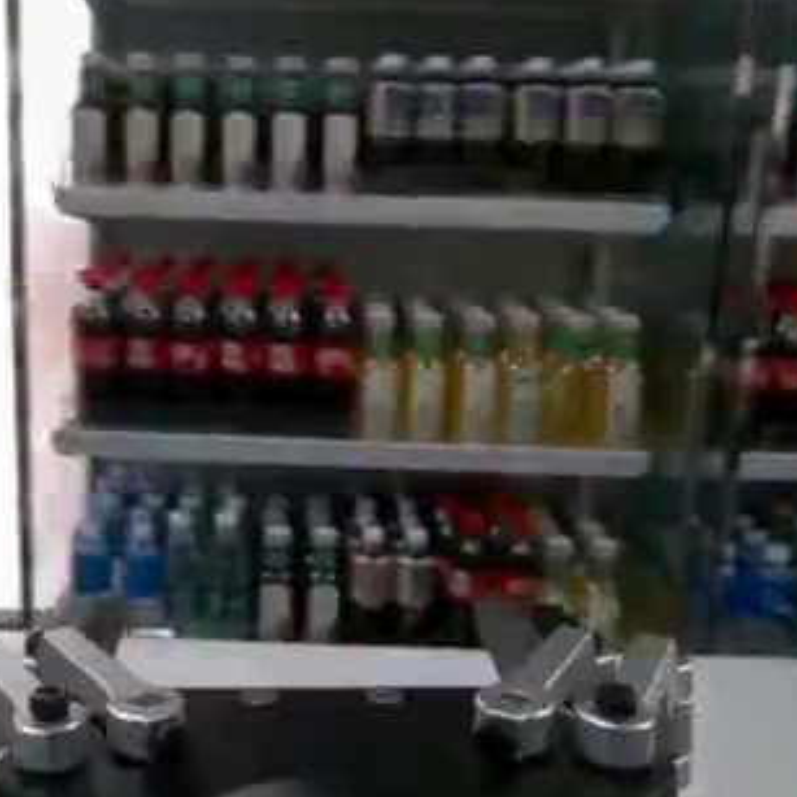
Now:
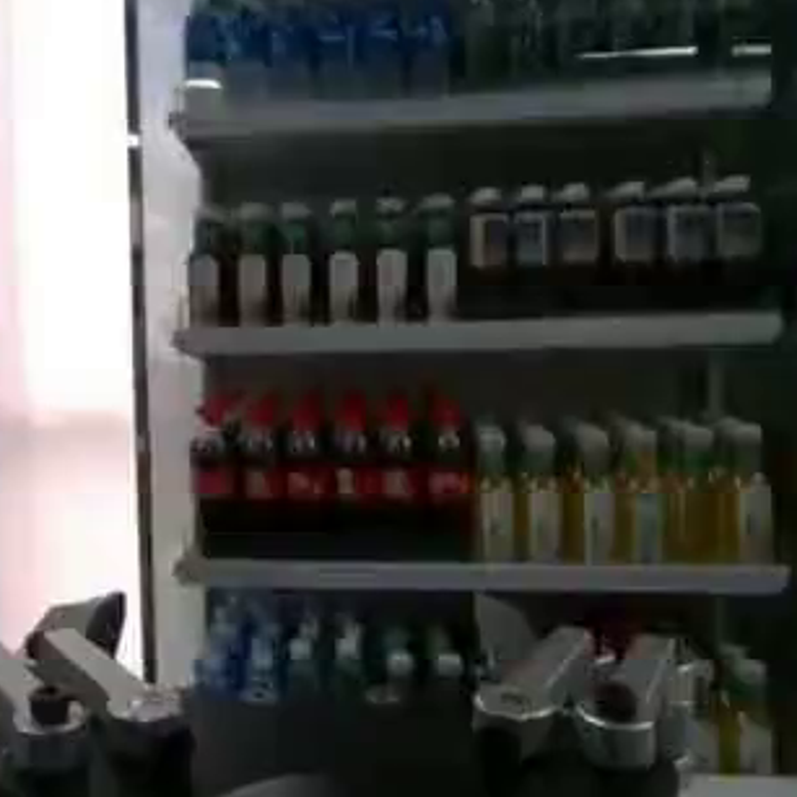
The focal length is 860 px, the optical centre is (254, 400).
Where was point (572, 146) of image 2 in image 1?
[482, 10]
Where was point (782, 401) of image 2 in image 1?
[661, 290]
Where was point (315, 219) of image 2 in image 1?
[211, 74]
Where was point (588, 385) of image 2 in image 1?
[479, 267]
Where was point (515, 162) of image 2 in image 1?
[423, 23]
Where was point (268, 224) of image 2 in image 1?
[161, 76]
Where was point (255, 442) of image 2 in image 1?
[141, 311]
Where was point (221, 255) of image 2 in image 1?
[109, 108]
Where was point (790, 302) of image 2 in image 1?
[679, 196]
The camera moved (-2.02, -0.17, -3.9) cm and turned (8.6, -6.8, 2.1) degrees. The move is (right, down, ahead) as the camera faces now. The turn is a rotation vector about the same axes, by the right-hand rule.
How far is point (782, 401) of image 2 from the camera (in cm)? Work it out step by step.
Match in image 1: (661, 290)
Lens distortion: small
Corrected for the turn = (661, 290) rotated by (-8.6, 6.8, -2.1) degrees = (787, 399)
Shift in x = 787 − 782 = 5 px, too small to triangulate
Estimated depth ≈ 121.8 cm
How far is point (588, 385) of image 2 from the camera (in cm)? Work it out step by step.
Match in image 1: (479, 267)
Lens distortion: small
Corrected for the turn = (479, 267) rotated by (-8.6, 6.8, -2.1) degrees = (586, 384)
Shift in x = 586 − 588 = -2 px, too small to triangulate
Estimated depth ≈ 158.1 cm
